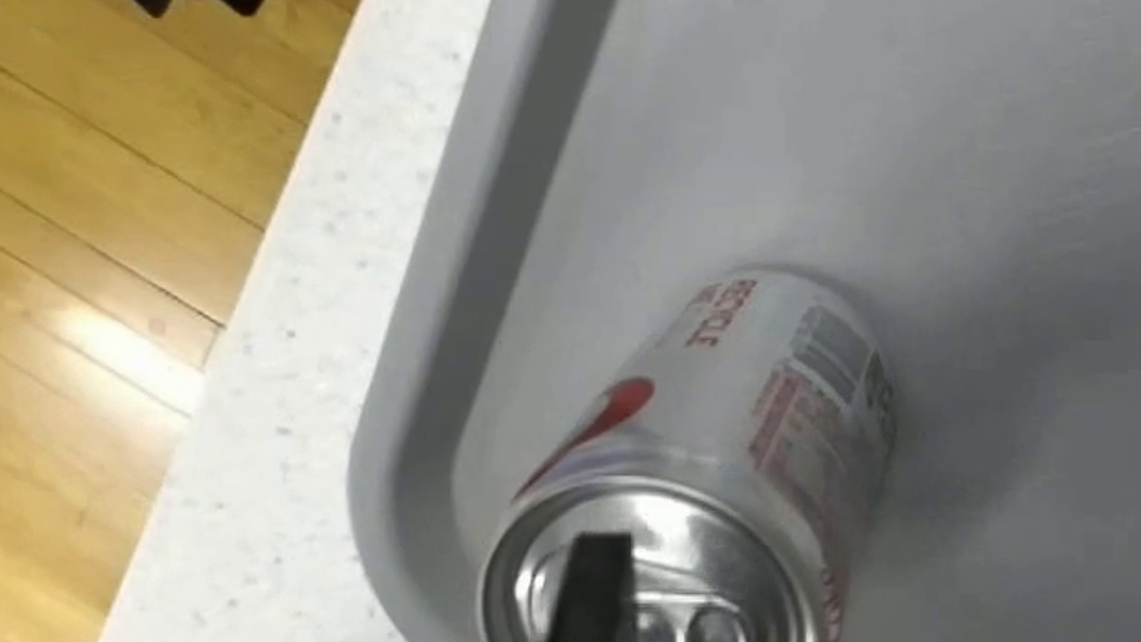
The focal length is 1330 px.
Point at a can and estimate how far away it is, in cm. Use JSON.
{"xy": [735, 423], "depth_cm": 21.4}
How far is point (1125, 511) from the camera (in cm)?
29.6
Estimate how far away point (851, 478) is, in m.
0.231
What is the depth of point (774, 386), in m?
0.231
